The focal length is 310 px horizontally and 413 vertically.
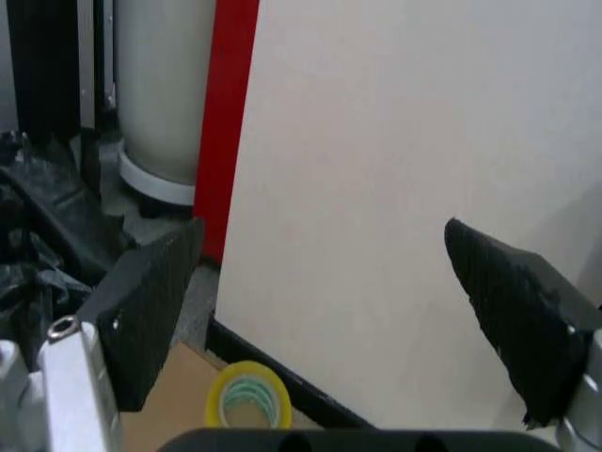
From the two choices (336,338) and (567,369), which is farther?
(336,338)

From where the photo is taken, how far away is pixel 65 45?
0.650 m

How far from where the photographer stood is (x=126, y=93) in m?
0.761

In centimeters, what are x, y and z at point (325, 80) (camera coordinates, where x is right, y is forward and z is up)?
(3.6, 41.7, 15.3)

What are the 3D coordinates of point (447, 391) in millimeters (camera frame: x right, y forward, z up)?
(223, 456, -183)

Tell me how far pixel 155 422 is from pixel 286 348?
222 mm

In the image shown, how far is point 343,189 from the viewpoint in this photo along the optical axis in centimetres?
44.3

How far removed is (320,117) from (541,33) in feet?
0.847

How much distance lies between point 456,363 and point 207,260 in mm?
603

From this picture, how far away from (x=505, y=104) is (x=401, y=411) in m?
0.367

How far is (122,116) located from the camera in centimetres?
79.6

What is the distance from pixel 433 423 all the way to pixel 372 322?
154 millimetres

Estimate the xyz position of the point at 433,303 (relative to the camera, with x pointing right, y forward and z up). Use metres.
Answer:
(0.191, 0.434, -0.080)

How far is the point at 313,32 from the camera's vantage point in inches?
16.08

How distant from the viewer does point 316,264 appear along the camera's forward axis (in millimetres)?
487

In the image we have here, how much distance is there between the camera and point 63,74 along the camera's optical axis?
66.8 cm

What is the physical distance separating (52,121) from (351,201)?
715 millimetres

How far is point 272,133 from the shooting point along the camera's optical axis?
464 millimetres

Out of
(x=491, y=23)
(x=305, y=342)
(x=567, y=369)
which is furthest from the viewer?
(x=305, y=342)

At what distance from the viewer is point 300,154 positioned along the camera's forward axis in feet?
1.496

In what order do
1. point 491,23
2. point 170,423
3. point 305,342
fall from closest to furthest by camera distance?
point 491,23 → point 170,423 → point 305,342

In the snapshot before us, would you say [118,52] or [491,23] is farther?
[118,52]

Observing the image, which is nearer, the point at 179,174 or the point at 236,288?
the point at 236,288
